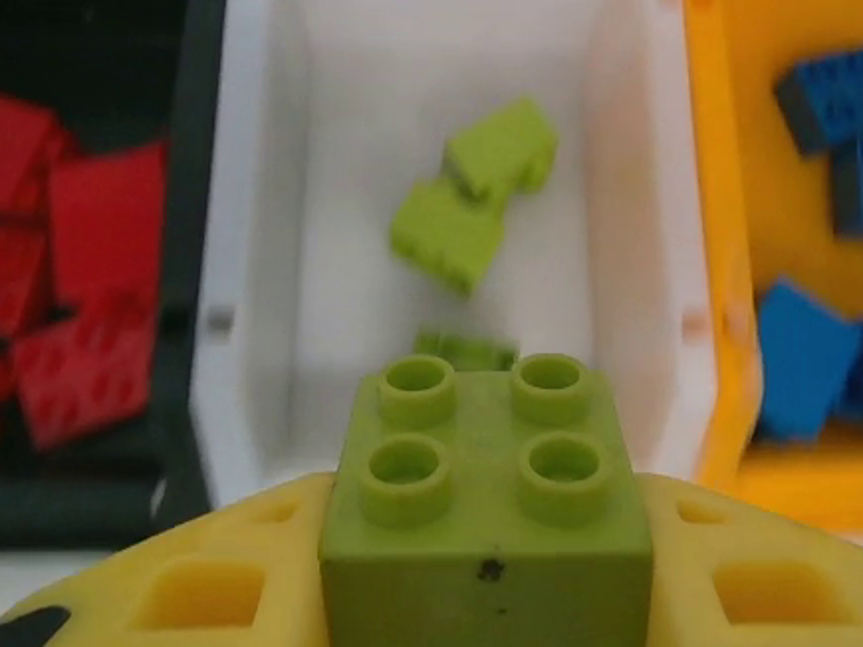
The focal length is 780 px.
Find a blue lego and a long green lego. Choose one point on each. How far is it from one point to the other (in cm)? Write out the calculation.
Blue lego: pixel (838, 98), depth: about 26.8 cm
Long green lego: pixel (449, 235), depth: about 23.2 cm
Gap across the image: about 14.1 cm
Depth gap = 26.8 - 23.2 = 3.6 cm
Distance = sqrt(gap across the image^2 + depth gap^2) = sqrt(14.1^2 + 3.6^2) = 14.6 cm
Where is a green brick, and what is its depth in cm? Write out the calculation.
Pixel: (485, 544)
Edge pixels: (324, 523), (645, 523)
Apparent span = 645 - 324 = 321 px
Real span: about 3.0 cm
Depth = focal length * real span / apparent span = 780 * 3.0 / 321 = 7.3 cm
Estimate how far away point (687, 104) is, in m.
0.201
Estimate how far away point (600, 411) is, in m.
0.088
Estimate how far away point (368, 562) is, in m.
0.070
